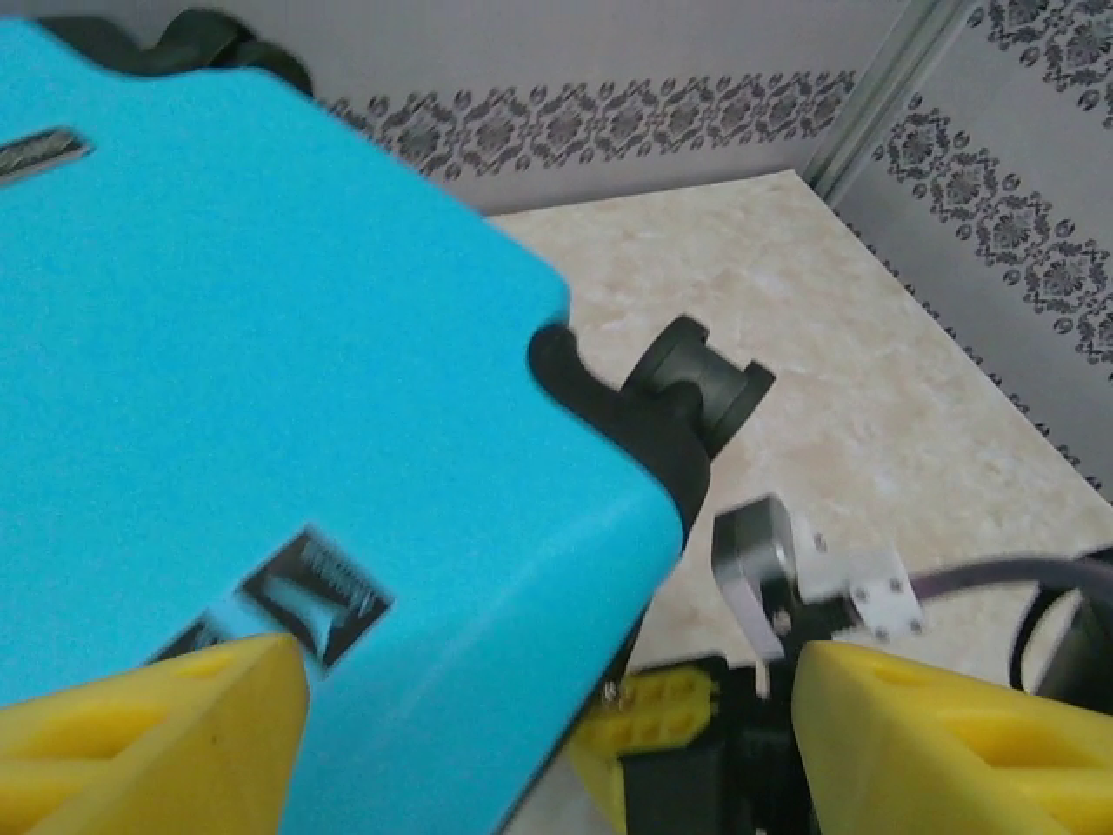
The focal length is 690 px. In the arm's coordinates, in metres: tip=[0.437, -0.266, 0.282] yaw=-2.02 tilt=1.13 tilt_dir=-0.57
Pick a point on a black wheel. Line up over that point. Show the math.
Black wheel: at (696, 383)
Spot straight below the gripper: (464, 772)
Offset right in the picture: about 0.069 m
Offset up in the picture: about 0.124 m
Picture right, in the arm's axes = (cos(yaw), sin(yaw)) = (cos(-2.02), sin(-2.02)) = (-0.434, -0.901)
Picture up, in the arm's axes = (-sin(yaw), cos(yaw)) = (0.901, -0.434)
Move = offset right * picture right + offset up * picture up = 0.069 * (-0.434, -0.901) + 0.124 * (0.901, -0.434) = (0.082, -0.116) m
Goal = tip + move = (0.437, -0.266) + (0.082, -0.116) = (0.519, -0.382) m
Length of the move = sqrt(0.082^2 + (-0.116)^2) = 0.142 m
Already lined up (within 0.02 m)? 0.142 >= 0.02, so no
